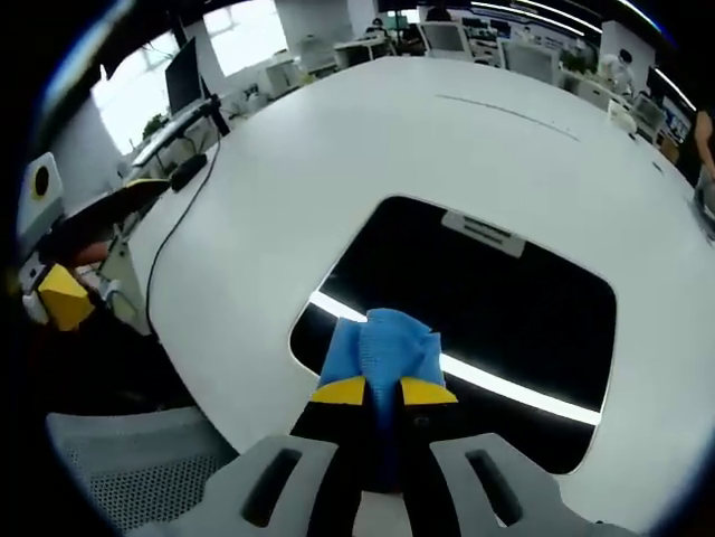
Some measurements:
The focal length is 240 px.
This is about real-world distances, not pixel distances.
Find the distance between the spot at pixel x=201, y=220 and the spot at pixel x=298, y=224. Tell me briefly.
roughly 17.1 cm
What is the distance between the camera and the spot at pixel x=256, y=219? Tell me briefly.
22.7 cm, roughly.
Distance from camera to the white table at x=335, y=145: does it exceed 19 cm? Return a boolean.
true
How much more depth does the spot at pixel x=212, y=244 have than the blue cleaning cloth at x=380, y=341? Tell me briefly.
11.0 cm farther.
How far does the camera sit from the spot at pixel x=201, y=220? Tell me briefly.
Its depth is about 25.4 cm.
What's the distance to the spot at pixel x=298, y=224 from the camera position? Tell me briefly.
Roughly 21.1 cm.
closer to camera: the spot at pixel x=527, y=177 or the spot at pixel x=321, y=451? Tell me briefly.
The closer one is the spot at pixel x=321, y=451.
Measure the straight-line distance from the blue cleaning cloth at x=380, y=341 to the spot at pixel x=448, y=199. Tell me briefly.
~14.9 cm
